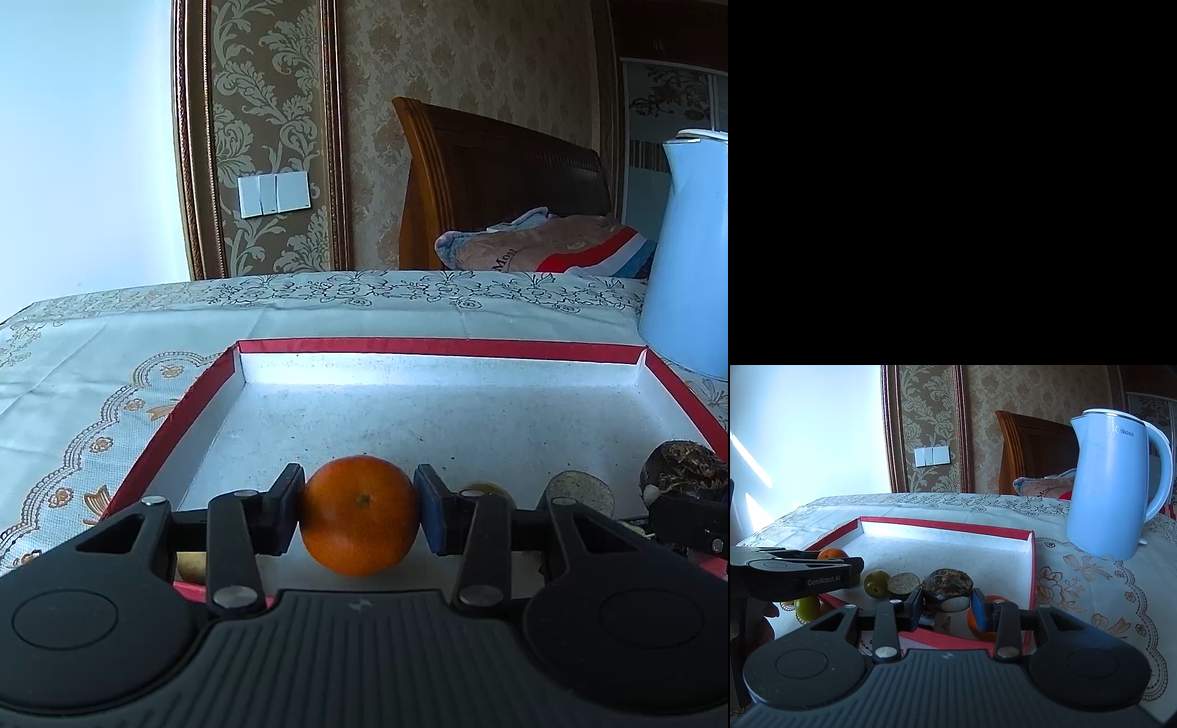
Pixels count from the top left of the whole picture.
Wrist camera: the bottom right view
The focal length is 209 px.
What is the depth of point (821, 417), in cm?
71.2
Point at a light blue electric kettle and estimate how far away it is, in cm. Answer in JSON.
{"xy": [1118, 488], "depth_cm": 22.2}
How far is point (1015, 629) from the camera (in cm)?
6.9
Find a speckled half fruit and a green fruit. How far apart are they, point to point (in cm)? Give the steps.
Speckled half fruit: at (904, 583), depth ≈ 19.8 cm
Green fruit: at (876, 584), depth ≈ 21.3 cm
Offset in the image plane ≈ 3.5 cm
Depth offset = 21.3 - 19.8 = 1.5 cm
Total distance = sqrt(offset in the image plane^2 + depth offset^2) = sqrt(3.5^2 + 1.5^2) = 3.8 cm
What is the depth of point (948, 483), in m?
1.042
